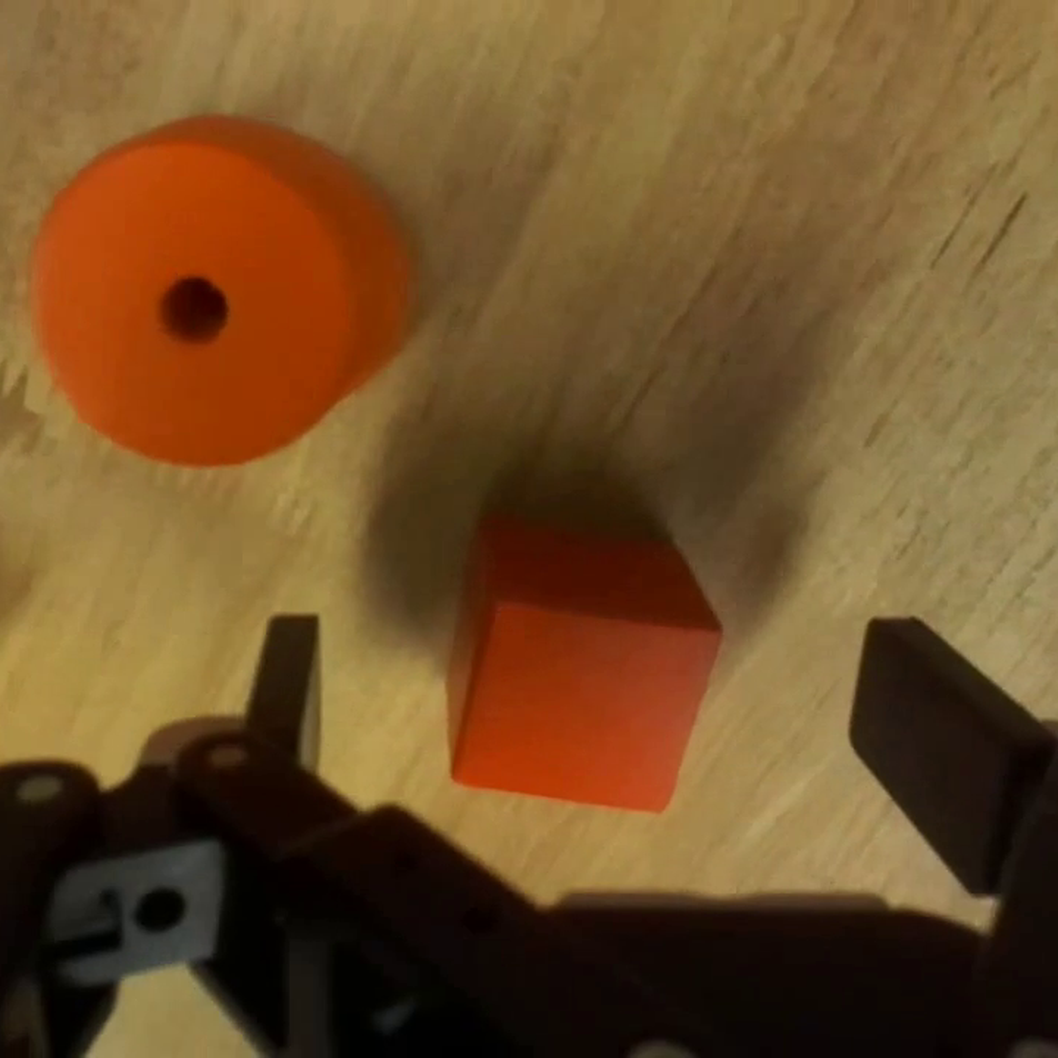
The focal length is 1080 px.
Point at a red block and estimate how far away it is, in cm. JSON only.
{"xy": [582, 707], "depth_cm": 14.8}
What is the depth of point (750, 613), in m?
0.177
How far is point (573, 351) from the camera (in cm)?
16.0
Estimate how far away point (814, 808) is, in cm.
19.3
